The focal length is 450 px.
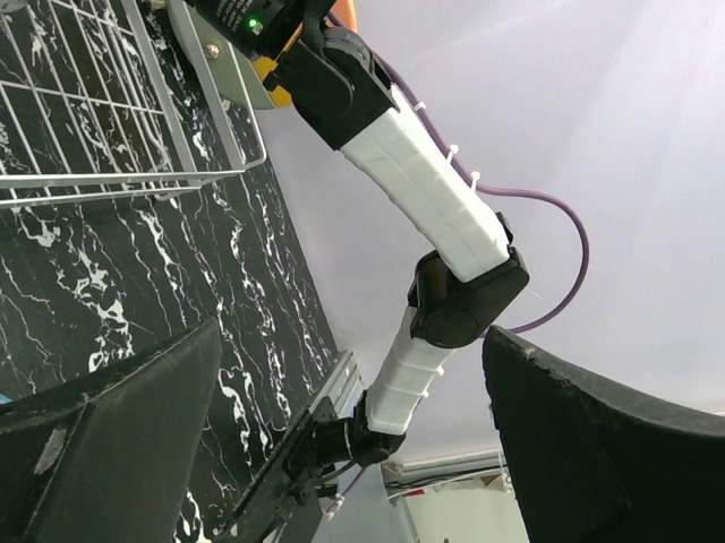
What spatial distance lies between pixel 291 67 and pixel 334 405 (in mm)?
630

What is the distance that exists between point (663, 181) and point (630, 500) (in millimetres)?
849

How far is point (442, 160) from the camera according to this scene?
14.16 inches

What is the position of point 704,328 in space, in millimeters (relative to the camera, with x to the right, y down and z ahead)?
(620, 96, 778)

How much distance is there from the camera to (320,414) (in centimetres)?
71.9

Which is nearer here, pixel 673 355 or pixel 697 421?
pixel 697 421

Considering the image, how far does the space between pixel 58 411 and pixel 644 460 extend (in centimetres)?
9.3

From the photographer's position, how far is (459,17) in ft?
2.513

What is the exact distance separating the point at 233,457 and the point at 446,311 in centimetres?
28.7

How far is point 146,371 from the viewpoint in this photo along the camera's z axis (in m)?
0.099

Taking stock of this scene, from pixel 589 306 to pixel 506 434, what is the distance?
31.38 inches

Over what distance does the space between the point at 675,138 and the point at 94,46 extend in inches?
33.27

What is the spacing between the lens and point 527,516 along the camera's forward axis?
108 millimetres

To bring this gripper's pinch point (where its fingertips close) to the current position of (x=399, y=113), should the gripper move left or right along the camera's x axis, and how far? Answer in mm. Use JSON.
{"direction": "right", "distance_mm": 35}

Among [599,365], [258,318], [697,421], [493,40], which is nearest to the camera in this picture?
[697,421]

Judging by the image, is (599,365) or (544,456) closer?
(544,456)

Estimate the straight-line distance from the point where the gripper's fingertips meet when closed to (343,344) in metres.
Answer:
0.803

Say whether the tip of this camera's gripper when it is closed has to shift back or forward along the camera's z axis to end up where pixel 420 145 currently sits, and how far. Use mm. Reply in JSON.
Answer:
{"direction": "forward", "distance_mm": 194}

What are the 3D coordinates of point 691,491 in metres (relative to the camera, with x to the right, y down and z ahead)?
(0.043, 0.028, 0.056)

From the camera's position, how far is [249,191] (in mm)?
717

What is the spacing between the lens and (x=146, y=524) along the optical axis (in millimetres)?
98

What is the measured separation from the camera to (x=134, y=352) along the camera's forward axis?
401 mm

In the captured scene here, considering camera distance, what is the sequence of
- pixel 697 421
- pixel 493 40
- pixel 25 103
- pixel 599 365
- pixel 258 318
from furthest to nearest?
pixel 599 365
pixel 493 40
pixel 258 318
pixel 25 103
pixel 697 421

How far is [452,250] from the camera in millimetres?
401

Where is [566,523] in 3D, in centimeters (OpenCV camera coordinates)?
(4.2, 5.0, 8.8)

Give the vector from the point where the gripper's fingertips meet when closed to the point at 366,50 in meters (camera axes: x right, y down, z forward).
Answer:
(0.011, -0.183, 0.175)

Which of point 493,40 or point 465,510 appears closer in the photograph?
point 493,40
